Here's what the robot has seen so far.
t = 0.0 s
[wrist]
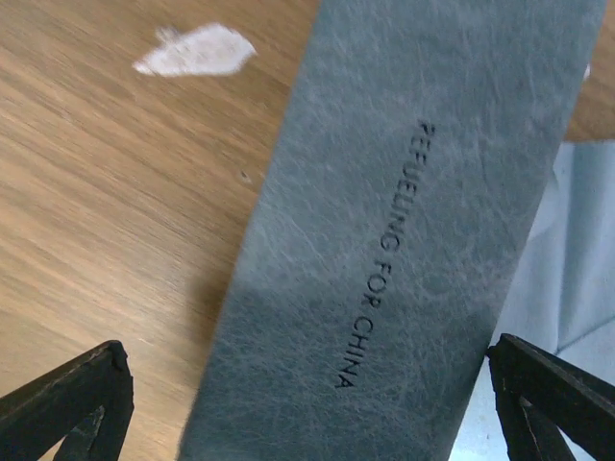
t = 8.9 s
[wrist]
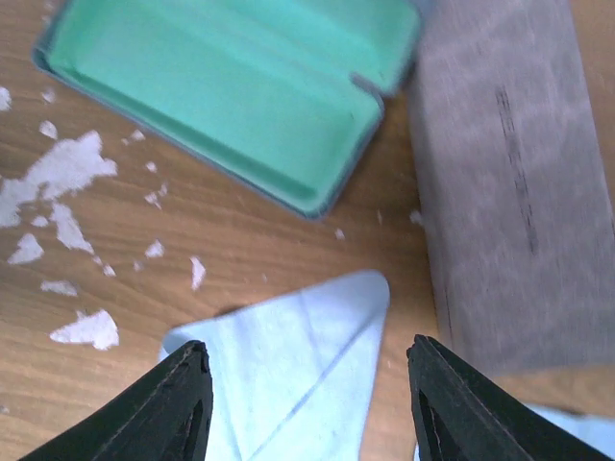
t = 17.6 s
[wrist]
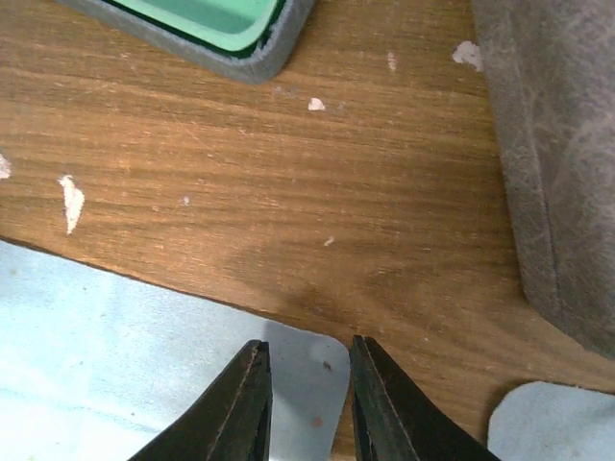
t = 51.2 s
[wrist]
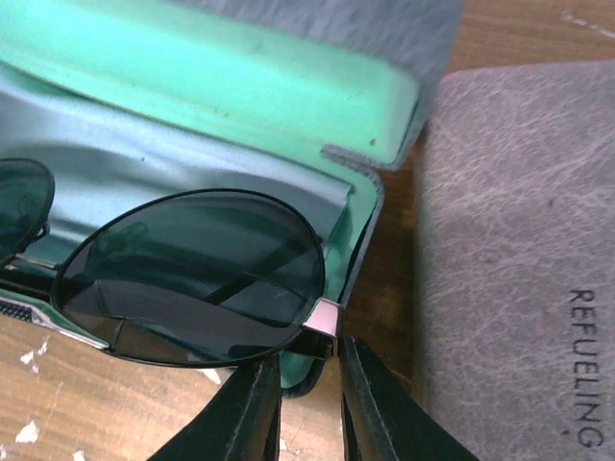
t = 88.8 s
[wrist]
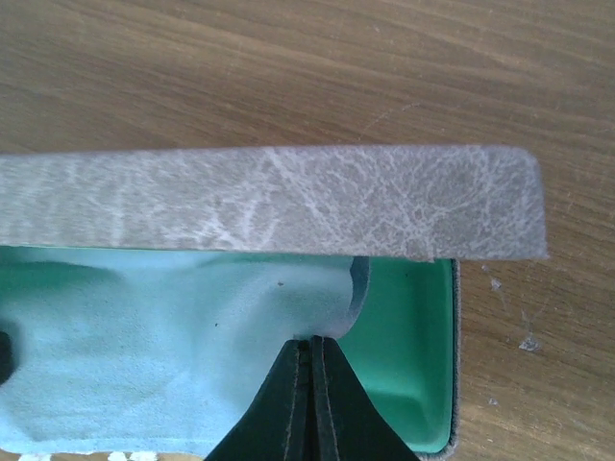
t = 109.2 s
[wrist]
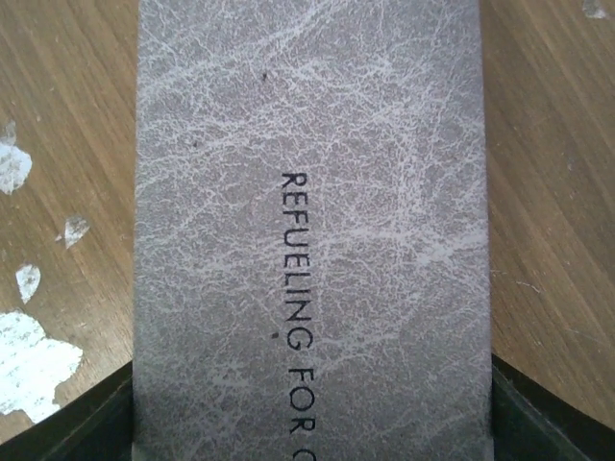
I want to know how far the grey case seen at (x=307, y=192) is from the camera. about 6.6 cm
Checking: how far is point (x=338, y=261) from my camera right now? about 6.6 cm
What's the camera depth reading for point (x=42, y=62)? about 10.7 cm
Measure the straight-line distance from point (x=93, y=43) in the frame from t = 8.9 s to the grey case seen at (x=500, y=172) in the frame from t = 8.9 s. about 20.3 cm
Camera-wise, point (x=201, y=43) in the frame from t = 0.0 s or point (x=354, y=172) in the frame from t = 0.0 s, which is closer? point (x=354, y=172) in the frame from t = 0.0 s
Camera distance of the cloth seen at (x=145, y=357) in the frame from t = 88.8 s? about 10.3 cm
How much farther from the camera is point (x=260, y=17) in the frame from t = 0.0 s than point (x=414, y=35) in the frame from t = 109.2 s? 5.0 cm
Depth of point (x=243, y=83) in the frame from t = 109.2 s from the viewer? about 6.8 cm
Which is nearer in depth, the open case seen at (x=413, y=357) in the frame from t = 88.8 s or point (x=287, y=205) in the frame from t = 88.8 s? point (x=287, y=205) in the frame from t = 88.8 s
